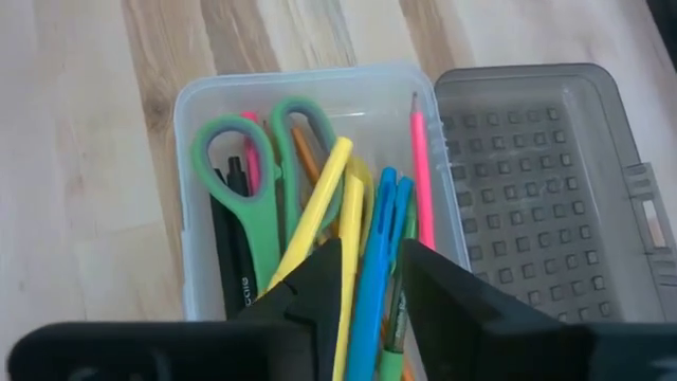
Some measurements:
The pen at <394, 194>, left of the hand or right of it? right
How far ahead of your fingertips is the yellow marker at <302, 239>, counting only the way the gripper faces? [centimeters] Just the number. 5.1
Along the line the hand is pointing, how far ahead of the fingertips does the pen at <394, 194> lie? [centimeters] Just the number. 7.6
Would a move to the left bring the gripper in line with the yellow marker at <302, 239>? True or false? True.
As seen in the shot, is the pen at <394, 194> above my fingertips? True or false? True.
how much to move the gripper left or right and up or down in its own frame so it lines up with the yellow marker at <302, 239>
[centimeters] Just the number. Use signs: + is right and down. (-2.9, 2.3)
